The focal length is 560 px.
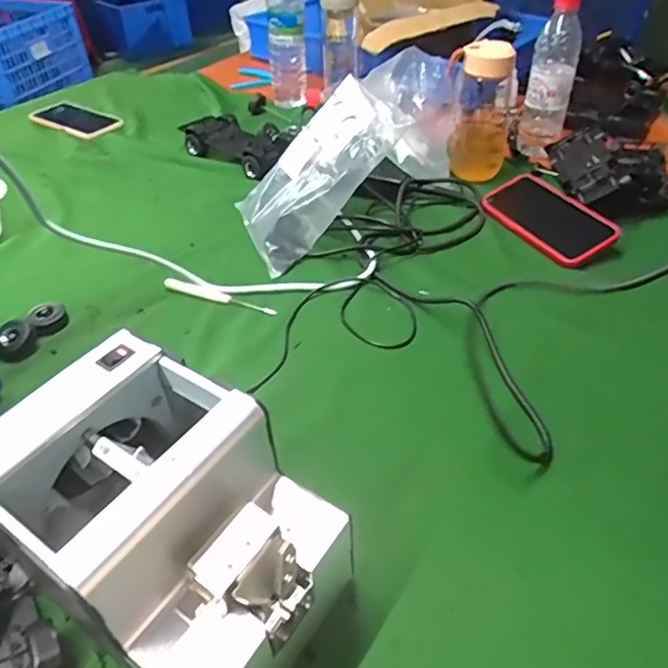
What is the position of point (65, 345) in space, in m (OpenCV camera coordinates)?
(-0.270, 0.011, 0.573)

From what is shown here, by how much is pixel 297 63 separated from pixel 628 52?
0.621 metres

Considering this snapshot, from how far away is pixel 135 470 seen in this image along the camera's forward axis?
0.305m

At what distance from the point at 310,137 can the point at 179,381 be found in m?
0.408

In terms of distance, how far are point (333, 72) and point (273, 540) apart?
3.090 feet

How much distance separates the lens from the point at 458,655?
356 mm

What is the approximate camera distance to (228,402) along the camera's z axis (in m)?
0.318

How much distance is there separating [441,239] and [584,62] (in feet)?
2.304

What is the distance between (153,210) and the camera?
77.4cm

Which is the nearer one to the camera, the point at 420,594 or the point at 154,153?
the point at 420,594

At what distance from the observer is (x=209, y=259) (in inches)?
26.91

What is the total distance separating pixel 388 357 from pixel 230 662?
1.035 ft

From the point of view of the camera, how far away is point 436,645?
36.2 cm

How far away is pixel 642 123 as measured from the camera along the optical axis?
950 millimetres

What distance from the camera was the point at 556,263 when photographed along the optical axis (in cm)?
63.1

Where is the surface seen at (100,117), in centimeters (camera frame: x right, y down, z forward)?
(-41.8, -38.8, 100.9)

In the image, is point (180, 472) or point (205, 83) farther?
point (205, 83)

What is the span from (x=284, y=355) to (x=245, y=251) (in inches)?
7.36

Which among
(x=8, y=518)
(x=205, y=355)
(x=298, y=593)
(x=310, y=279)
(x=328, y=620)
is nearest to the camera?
(x=8, y=518)

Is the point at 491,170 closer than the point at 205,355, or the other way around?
the point at 205,355

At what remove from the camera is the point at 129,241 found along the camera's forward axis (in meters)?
0.727

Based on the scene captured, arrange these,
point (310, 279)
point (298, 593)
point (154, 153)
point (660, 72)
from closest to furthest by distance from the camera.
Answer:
point (298, 593) < point (310, 279) < point (154, 153) < point (660, 72)

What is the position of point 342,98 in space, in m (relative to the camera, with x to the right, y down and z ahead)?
(0.010, -0.270, 0.640)
